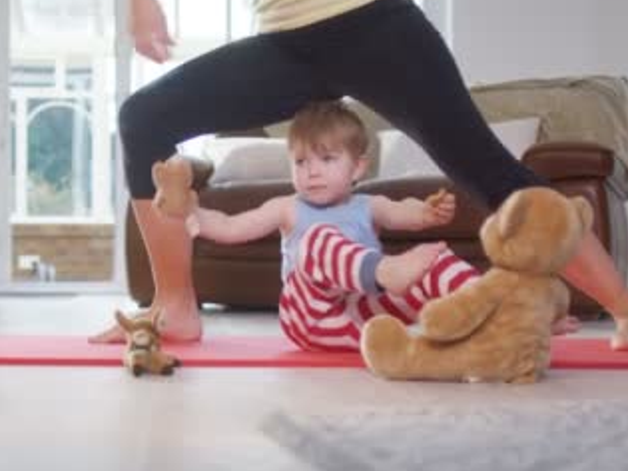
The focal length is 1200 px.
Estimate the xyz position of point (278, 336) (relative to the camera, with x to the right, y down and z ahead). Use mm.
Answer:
(-86, 240, 2844)

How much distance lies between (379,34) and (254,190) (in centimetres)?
208

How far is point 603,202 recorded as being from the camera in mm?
3782

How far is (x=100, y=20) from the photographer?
806 cm

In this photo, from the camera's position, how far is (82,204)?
281 inches

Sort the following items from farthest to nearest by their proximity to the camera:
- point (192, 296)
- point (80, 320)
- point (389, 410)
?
point (80, 320) → point (192, 296) → point (389, 410)

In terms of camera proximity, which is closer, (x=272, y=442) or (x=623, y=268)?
(x=272, y=442)

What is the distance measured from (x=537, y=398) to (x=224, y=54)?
0.98 meters

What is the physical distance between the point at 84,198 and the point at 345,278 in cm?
520

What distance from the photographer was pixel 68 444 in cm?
112

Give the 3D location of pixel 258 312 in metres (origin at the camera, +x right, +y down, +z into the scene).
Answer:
(-0.20, 0.28, 4.33)

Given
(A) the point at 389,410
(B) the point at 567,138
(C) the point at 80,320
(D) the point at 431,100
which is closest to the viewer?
(A) the point at 389,410

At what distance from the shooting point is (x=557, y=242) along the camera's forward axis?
1.77 m

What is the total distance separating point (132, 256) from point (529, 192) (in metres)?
2.65

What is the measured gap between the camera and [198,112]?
225 centimetres

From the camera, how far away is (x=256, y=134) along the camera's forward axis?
193 inches

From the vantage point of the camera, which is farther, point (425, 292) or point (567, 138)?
point (567, 138)

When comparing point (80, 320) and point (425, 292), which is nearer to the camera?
point (425, 292)

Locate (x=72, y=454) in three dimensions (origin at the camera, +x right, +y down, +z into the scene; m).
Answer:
(-0.21, 0.19, 1.05)

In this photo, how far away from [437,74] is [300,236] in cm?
46

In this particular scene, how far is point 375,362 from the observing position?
1.82m

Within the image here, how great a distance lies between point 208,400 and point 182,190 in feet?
2.60

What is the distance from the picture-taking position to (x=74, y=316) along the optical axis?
3.94 m
